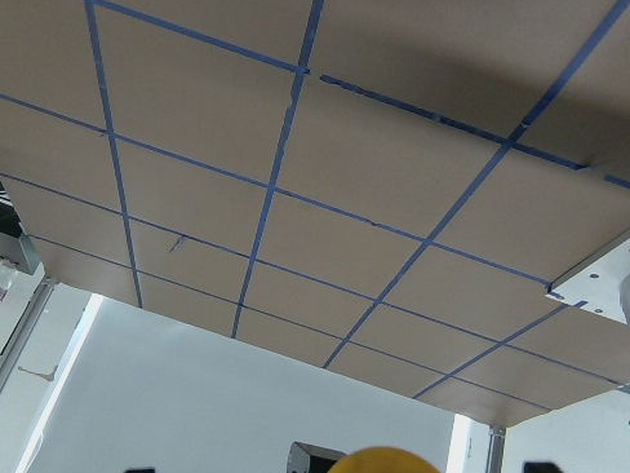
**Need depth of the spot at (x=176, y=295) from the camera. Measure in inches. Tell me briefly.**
In this image, the depth of the spot at (x=176, y=295) is roughly 52.7 inches.

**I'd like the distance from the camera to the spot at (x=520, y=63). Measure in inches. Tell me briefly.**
Along the camera's viewing axis, the spot at (x=520, y=63) is 22.7 inches out.

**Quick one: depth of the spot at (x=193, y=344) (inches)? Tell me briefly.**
Along the camera's viewing axis, the spot at (x=193, y=344) is 81.5 inches out.

